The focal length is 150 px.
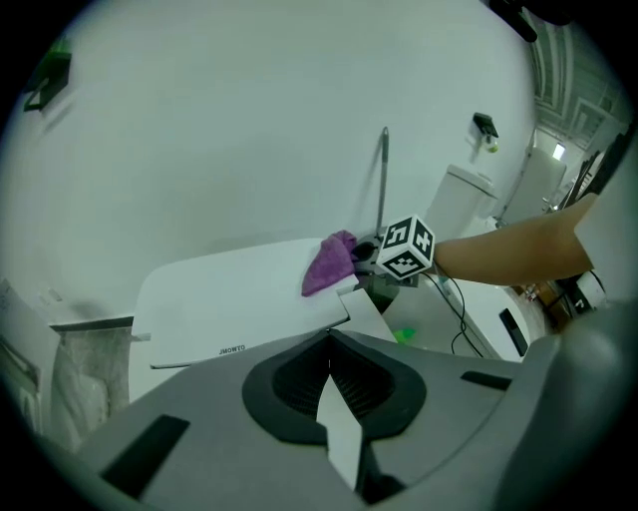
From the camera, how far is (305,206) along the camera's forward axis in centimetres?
49.6

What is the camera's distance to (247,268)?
25.3cm

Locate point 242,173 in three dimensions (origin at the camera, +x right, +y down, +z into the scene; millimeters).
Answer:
(-219, -221, 347)

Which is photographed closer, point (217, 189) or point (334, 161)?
point (217, 189)

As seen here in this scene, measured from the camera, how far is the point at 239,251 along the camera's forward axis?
0.910ft

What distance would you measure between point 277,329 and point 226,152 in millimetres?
415

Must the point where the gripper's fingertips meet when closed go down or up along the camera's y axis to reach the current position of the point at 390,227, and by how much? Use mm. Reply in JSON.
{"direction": "up", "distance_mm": 105}

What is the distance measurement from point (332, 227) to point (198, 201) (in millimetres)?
466

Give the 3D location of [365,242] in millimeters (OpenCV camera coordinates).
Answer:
(90, -30, 327)

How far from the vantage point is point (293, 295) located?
0.235m

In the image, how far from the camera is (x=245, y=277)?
0.786 ft

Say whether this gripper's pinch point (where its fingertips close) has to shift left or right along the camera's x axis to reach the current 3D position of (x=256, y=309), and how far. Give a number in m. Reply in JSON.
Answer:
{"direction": "left", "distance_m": 0.109}

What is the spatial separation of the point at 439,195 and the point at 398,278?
11.85 inches

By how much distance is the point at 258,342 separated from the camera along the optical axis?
175mm

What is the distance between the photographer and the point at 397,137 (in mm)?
432

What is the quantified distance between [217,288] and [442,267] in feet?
1.265

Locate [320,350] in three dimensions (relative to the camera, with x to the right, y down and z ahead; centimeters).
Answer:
(-0.3, 6.5, 9.3)

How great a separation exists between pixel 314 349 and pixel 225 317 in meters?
0.172

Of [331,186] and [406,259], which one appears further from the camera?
[331,186]

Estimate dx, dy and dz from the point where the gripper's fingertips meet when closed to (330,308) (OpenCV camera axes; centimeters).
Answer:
(0.1, 3.0, 11.9)

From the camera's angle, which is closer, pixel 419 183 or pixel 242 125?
pixel 242 125

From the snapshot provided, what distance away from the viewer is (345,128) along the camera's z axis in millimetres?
366

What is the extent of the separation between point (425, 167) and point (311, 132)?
0.553m

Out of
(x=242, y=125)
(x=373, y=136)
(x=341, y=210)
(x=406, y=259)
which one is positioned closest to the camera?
(x=406, y=259)

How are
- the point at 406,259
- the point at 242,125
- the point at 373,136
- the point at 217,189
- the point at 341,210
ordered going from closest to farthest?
1. the point at 406,259
2. the point at 242,125
3. the point at 217,189
4. the point at 373,136
5. the point at 341,210

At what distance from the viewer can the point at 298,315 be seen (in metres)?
0.213

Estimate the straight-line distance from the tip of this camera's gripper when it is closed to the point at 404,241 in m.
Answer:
0.158
